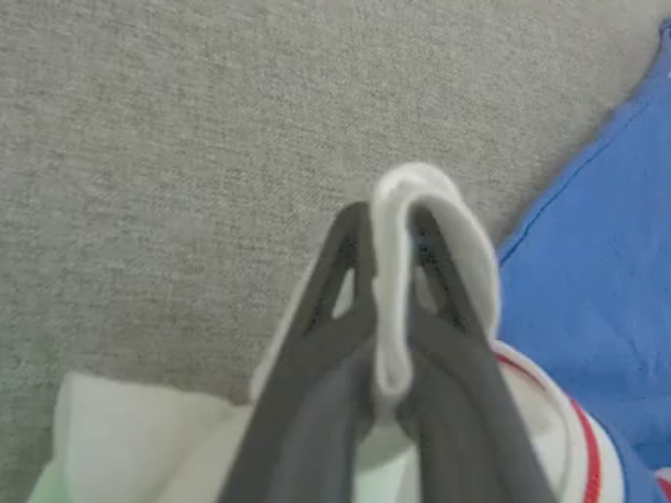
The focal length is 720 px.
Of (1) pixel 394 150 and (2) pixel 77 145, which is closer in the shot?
(2) pixel 77 145

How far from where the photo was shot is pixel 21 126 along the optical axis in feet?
0.440

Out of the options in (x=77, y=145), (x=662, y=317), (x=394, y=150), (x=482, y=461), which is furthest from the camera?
(x=662, y=317)

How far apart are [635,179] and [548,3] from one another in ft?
0.244

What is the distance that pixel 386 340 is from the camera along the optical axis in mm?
76

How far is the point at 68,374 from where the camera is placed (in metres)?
0.126

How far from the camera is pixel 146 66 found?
0.153 metres

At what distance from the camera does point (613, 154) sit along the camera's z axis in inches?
9.36

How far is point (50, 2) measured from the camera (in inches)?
5.72

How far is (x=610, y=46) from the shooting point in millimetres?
273

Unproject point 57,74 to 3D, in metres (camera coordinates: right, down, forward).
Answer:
(-0.055, -0.035, 0.141)

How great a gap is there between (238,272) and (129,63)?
1.97 inches

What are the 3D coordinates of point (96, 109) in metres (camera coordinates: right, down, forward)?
(-0.048, -0.029, 0.143)

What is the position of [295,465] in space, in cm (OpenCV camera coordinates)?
(-0.3, 1.9, 6.5)

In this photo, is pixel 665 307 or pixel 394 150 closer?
pixel 394 150

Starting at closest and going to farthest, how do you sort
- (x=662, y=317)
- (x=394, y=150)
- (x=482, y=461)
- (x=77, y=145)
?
(x=482, y=461) → (x=77, y=145) → (x=394, y=150) → (x=662, y=317)

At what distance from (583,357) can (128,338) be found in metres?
0.119

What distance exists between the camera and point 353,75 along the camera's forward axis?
18.6 centimetres

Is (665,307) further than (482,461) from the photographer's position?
Yes

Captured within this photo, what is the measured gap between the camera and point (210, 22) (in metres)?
0.165

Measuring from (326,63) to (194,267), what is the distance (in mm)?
68

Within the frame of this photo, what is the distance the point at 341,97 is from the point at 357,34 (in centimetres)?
2.4

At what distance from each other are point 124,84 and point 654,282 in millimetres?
170
